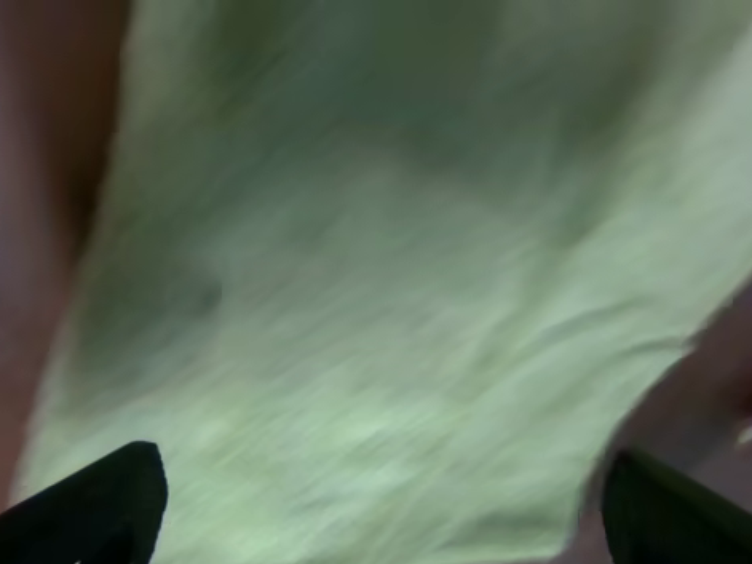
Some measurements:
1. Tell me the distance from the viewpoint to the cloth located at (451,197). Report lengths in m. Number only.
0.146
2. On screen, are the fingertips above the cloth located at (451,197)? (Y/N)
N
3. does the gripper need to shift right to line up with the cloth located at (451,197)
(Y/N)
Y
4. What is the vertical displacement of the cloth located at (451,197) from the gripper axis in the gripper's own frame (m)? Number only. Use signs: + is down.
-0.031
